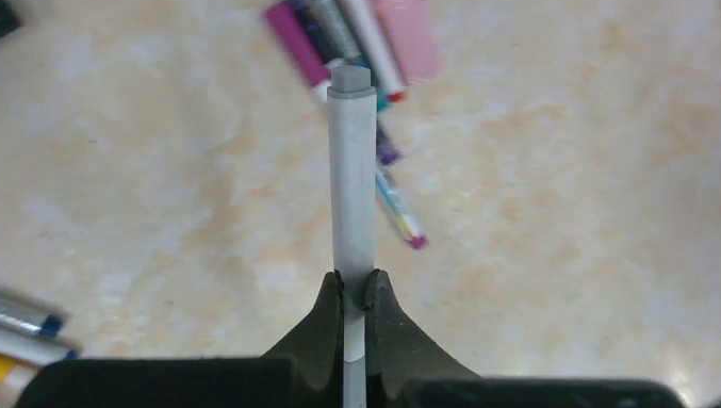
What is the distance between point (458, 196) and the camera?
0.26m

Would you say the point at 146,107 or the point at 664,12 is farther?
the point at 664,12

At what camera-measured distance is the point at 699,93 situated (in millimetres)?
281

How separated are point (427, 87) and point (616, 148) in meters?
0.12

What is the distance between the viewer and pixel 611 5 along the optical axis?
25.9 cm

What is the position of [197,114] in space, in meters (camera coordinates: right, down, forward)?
(-0.078, -0.043, 0.222)

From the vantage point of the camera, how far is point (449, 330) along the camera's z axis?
0.27 meters

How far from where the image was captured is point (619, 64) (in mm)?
266

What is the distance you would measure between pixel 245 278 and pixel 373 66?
126 millimetres

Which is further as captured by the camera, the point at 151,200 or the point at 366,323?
the point at 151,200

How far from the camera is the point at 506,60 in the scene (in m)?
0.25

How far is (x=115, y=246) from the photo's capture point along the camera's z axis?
22.3 cm

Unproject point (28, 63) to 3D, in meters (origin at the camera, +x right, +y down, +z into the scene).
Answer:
(-0.147, -0.062, 0.203)

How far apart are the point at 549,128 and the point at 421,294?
119 millimetres

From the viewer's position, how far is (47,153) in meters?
0.21

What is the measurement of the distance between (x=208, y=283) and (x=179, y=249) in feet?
0.07

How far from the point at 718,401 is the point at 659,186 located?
0.18 m

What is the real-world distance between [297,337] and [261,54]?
0.553ft

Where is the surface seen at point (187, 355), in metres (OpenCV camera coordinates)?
(-0.091, 0.080, 0.240)

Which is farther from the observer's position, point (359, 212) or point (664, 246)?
point (664, 246)

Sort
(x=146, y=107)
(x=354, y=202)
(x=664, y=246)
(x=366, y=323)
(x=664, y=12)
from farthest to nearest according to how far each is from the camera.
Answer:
1. (x=664, y=246)
2. (x=664, y=12)
3. (x=146, y=107)
4. (x=354, y=202)
5. (x=366, y=323)

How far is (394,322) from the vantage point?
3.95 inches

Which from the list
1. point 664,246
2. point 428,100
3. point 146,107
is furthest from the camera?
point 664,246
